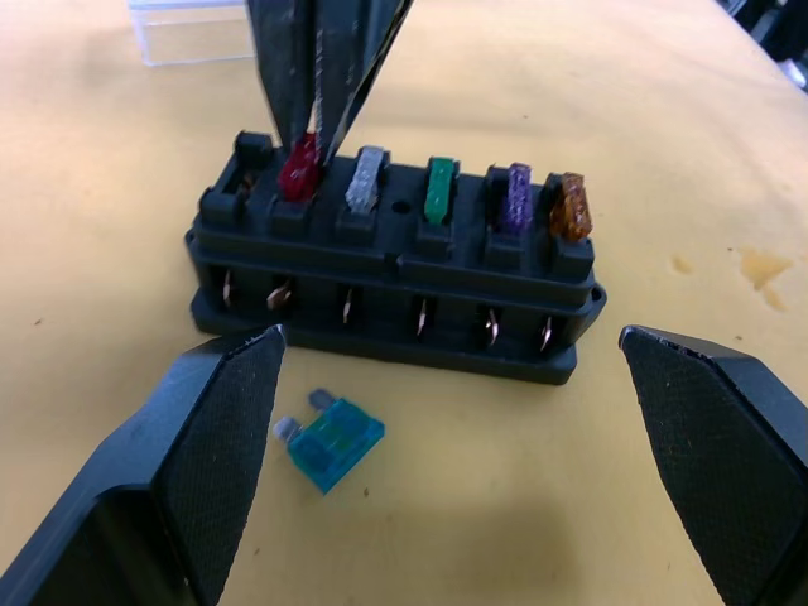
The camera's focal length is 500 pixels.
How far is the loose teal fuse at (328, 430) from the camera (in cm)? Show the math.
Physical size ≈ 1.9 cm
Edges: (296, 464), (355, 404)
Size in pixels = √((355 − 296)² + (464 − 404)²) = 84 px
Distance from the camera = focal length × physical size / size in pixels = 500 × 1.9 / 84 = 11.3 cm
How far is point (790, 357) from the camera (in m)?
0.140
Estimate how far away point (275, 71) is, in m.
0.107
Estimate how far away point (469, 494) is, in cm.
10.9
